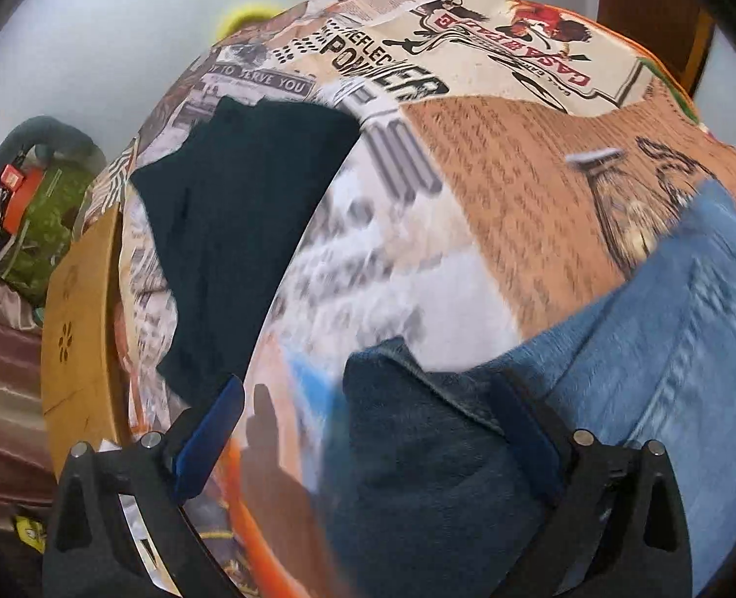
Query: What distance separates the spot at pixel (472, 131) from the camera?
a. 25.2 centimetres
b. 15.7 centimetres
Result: b. 15.7 centimetres
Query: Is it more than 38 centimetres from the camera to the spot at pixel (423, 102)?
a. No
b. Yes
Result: a. No
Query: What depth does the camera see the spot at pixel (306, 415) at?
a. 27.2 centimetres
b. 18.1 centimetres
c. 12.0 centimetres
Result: c. 12.0 centimetres
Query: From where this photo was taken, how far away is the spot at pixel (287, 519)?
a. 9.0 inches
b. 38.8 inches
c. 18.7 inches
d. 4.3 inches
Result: d. 4.3 inches
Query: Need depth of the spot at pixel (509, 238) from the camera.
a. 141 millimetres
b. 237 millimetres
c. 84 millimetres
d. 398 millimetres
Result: a. 141 millimetres
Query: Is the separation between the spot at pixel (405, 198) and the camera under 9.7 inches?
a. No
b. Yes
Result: b. Yes
